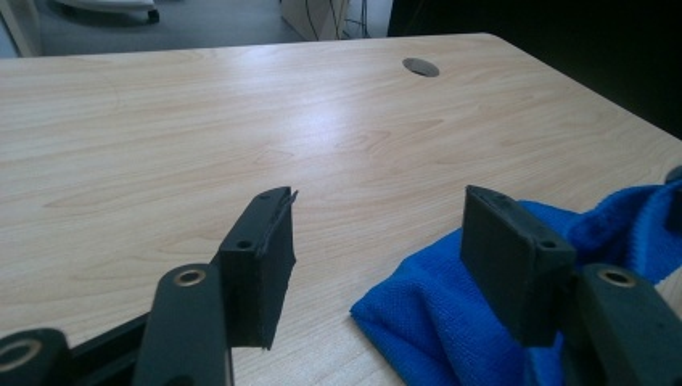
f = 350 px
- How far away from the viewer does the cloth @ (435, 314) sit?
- 0.168 m.
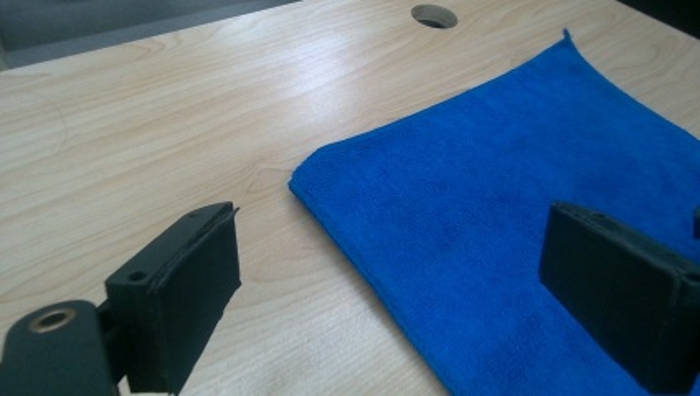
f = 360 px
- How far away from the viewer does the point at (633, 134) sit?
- 0.284 m.
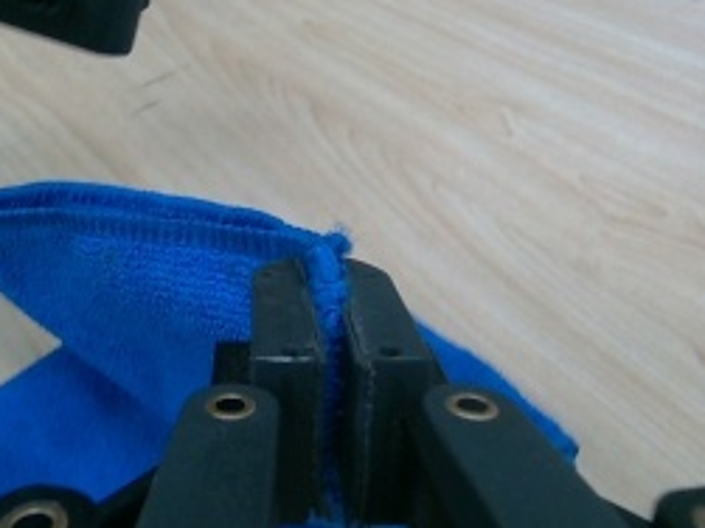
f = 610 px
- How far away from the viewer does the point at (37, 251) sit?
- 0.128 m.
